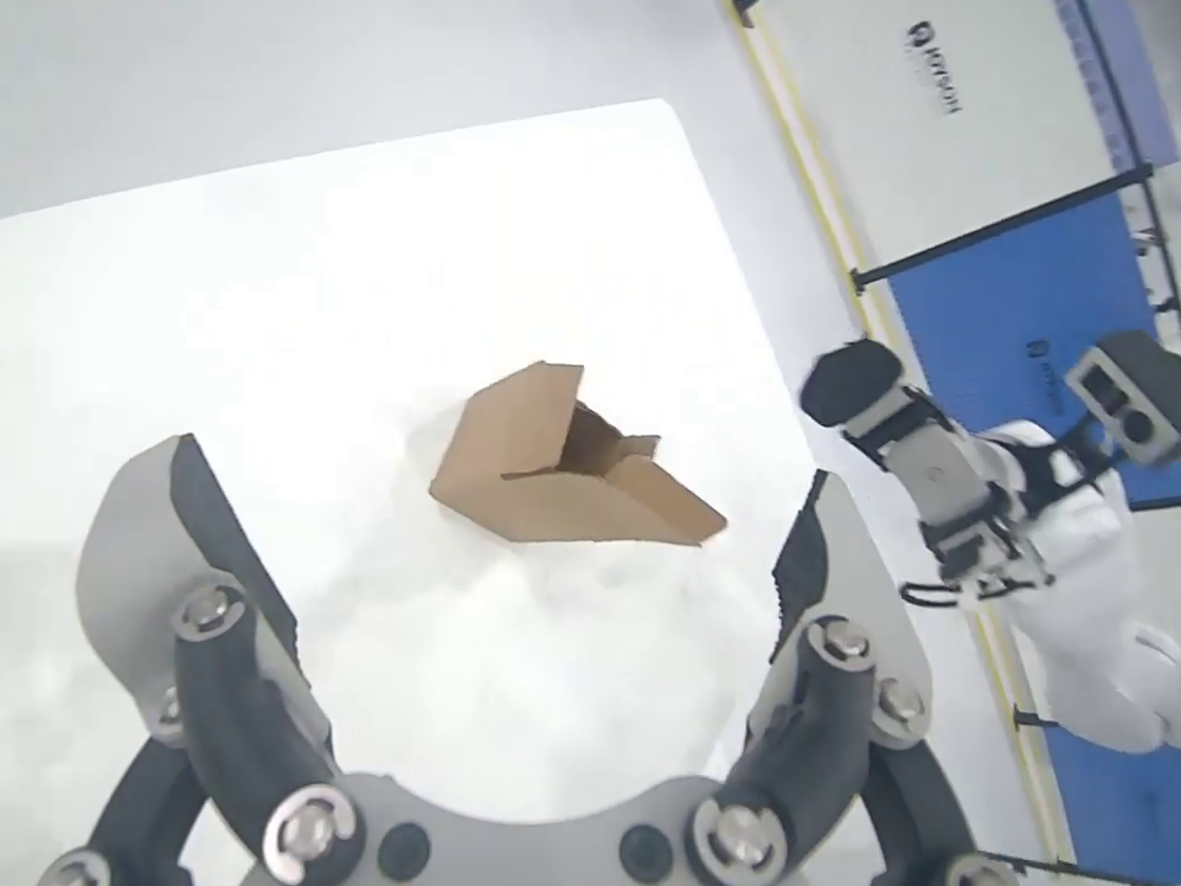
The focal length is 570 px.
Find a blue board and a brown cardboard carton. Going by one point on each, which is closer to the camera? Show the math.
Blue board: at (999, 319), depth ~ 254.7 cm
Brown cardboard carton: at (531, 467), depth ~ 31.0 cm
Comparison: 31.0 < 254.7
Answer: brown cardboard carton
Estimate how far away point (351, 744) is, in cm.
30.9
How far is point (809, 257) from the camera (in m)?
2.613
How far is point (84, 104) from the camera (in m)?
0.809
